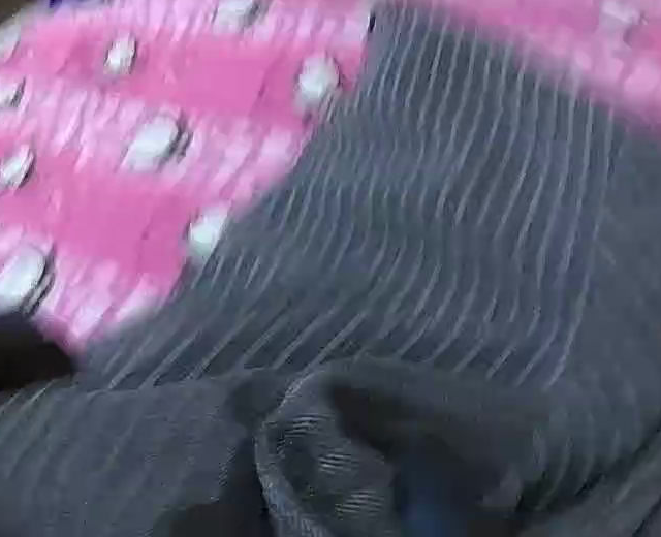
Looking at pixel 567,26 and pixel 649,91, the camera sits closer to pixel 649,91.
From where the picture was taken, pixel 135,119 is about 43.4 centimetres away.
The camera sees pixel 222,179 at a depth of 36.8 centimetres.
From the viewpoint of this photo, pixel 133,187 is 37.7 centimetres away.
